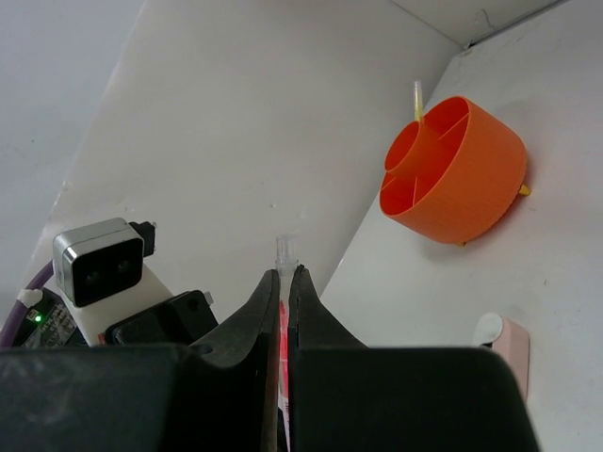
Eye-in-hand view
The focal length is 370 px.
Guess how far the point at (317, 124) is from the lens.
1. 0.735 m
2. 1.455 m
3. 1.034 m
1.
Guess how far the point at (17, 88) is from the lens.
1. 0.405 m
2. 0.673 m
2.
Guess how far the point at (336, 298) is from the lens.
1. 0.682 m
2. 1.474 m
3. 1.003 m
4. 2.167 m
1.
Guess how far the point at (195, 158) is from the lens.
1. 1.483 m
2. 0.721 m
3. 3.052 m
2.
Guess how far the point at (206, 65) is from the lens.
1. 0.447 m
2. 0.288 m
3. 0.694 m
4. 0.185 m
3.
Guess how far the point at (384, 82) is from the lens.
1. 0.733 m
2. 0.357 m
1.
